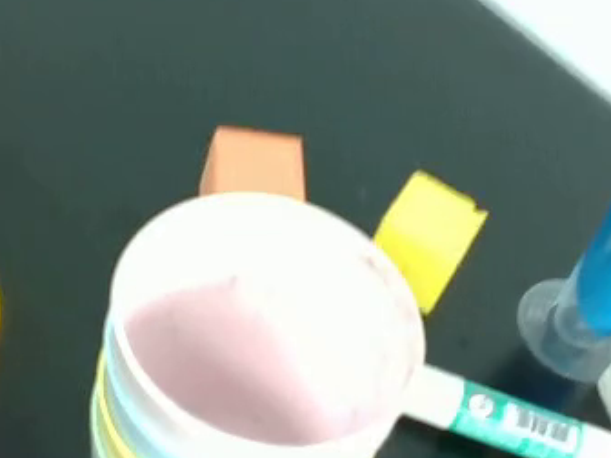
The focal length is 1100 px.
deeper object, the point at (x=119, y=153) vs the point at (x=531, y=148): point at (x=531, y=148)
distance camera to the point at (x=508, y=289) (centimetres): 47.4
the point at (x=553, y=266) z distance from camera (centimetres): 49.2
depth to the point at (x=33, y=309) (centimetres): 40.3
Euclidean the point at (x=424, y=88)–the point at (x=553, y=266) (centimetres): 11.6
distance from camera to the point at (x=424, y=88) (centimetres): 55.1
